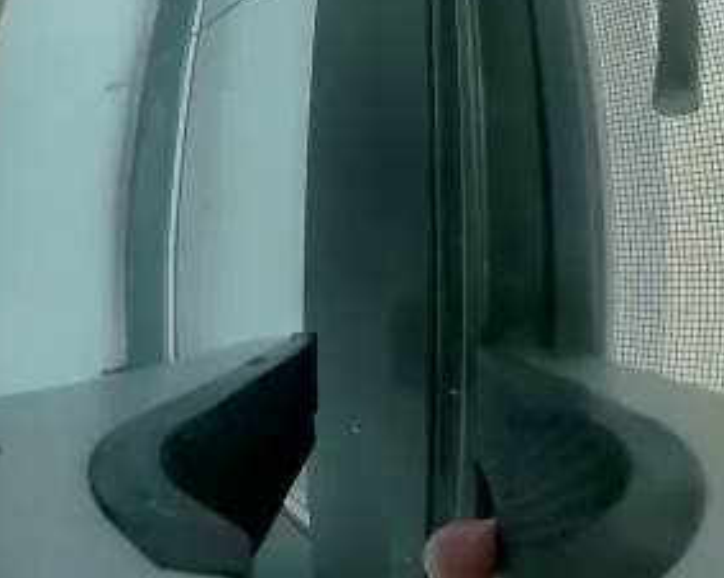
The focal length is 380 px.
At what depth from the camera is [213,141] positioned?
566 millimetres

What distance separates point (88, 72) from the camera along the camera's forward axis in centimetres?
54.5

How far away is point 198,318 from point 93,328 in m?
0.210

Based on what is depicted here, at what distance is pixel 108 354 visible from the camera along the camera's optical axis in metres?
0.677

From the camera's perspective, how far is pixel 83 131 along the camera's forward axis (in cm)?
57.0

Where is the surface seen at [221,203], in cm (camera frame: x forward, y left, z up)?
(55.6, 21.1, 11.8)

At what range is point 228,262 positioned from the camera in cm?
54.9

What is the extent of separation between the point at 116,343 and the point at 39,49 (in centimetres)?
54.5

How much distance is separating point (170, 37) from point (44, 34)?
23.7 centimetres

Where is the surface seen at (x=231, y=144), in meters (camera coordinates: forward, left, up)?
(0.520, 0.193, 0.199)

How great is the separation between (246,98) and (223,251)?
22.4 centimetres

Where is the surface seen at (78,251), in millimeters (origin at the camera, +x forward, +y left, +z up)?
(615, 498, 33)

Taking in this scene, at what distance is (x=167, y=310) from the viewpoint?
0.696 metres

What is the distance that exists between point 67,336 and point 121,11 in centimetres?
60.5

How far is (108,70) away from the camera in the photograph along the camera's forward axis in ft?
1.844

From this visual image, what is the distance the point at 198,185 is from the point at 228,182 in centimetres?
11.5

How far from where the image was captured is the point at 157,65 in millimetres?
584

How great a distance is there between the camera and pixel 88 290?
0.638 m
